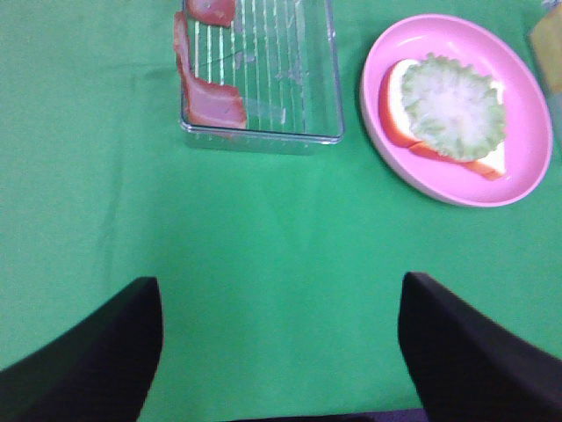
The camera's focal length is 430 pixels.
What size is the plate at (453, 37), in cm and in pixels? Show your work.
True size: about 20.7 cm
Edges: (380, 36), (532, 189)
Apparent size = sqrt((532 - 380)^2 + (189 - 36)^2) = 216 px
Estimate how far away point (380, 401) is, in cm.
35.3
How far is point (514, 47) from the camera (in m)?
0.520
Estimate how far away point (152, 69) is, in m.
0.379
